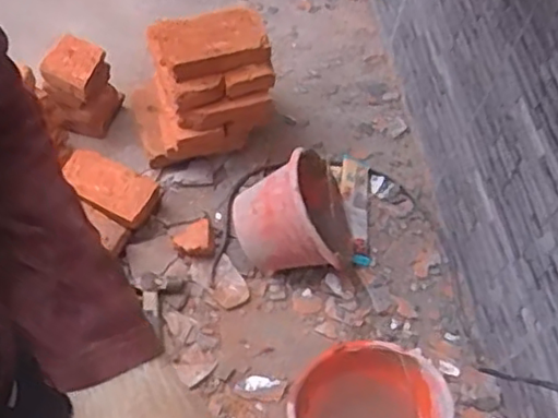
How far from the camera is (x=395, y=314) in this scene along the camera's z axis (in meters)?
1.371

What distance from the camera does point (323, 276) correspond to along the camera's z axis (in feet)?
4.580

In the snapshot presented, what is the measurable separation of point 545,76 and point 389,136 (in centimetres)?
54.5

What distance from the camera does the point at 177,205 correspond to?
4.738ft

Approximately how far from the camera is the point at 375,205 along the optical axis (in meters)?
1.500

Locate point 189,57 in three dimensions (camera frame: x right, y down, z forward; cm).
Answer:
(-17.1, -28.2, 129.3)

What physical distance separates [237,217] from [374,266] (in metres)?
0.295

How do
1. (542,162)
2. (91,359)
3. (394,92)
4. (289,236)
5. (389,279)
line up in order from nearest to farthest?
1. (91,359)
2. (542,162)
3. (289,236)
4. (389,279)
5. (394,92)

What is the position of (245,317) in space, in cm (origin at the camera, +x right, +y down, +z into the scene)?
(-6.9, 21.2, 134.6)

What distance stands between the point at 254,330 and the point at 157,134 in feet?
1.600

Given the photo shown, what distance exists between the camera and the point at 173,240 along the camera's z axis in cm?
139.1

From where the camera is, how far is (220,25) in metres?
1.314

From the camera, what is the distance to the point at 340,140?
1600 mm

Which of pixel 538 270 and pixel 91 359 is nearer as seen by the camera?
pixel 91 359

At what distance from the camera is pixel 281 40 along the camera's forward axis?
1732mm

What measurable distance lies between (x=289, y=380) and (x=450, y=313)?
1.107ft

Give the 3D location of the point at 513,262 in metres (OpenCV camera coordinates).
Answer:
(0.382, 0.091, 1.202)

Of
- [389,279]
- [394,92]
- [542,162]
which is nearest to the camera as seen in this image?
[542,162]

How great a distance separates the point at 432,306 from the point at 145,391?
1063 mm

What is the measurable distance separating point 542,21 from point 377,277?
0.562 metres

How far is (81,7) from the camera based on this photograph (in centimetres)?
181.7

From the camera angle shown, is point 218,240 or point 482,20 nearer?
point 482,20
